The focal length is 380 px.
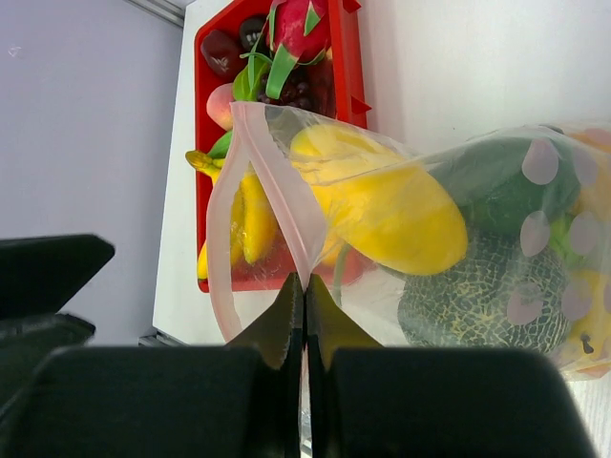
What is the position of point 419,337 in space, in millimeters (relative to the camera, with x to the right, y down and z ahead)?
(75, 71, 253)

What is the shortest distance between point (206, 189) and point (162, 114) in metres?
0.354

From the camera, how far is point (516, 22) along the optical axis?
0.373 m

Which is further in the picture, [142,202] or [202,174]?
[142,202]

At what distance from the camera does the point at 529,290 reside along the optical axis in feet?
0.763

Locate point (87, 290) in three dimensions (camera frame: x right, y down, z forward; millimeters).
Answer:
(-450, 116, 752)

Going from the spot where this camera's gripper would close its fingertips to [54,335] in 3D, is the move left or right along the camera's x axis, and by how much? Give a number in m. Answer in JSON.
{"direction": "left", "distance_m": 0.087}

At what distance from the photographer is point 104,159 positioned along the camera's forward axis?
752 millimetres

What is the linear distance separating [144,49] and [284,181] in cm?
80.7

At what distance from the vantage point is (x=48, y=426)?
0.099ft

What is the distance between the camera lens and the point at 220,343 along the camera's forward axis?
0.652 m

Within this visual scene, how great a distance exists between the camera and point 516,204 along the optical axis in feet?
0.776

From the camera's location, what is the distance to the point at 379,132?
0.469 meters

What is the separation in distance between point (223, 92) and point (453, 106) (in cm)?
34.5

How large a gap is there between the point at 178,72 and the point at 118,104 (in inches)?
6.50

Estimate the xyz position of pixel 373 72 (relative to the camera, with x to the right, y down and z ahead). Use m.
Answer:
(0.083, -0.208, 0.481)

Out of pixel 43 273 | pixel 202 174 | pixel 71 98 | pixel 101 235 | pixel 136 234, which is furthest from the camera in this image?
pixel 136 234

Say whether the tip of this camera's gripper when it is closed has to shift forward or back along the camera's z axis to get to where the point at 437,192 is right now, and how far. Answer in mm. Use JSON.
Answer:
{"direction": "forward", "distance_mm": 92}

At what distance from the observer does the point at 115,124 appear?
0.761 metres

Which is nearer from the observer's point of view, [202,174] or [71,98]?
[202,174]

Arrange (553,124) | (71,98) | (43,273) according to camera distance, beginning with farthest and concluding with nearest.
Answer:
(71,98) → (553,124) → (43,273)

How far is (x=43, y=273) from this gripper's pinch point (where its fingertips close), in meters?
0.119

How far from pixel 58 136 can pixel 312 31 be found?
526 mm

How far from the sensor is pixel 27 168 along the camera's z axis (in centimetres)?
65.6

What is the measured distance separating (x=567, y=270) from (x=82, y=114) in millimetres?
809

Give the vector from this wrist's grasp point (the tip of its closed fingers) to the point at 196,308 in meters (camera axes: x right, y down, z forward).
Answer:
(-0.213, 0.124, 0.560)

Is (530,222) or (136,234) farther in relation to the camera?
(136,234)
